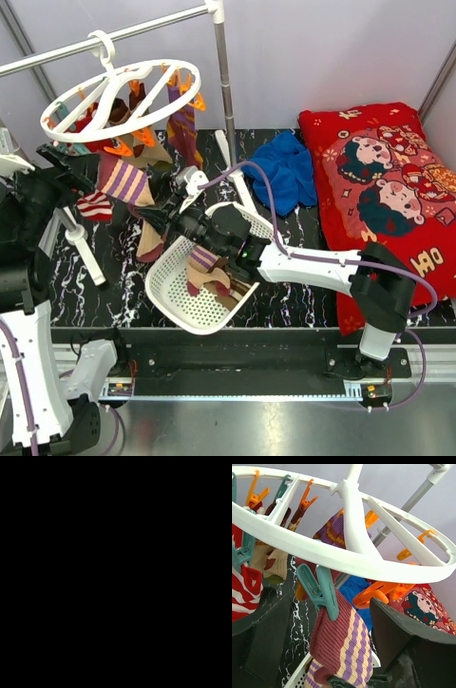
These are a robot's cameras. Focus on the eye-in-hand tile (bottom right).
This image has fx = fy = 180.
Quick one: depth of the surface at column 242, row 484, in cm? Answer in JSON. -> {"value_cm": 55.2}
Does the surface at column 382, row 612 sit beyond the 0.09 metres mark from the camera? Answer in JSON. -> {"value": true}
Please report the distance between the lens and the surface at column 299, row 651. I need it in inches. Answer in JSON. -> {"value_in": 21.6}
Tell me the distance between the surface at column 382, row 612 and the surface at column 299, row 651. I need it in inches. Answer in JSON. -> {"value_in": 19.9}
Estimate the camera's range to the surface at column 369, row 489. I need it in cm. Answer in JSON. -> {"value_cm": 62.4}
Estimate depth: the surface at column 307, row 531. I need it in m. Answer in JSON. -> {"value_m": 0.735}
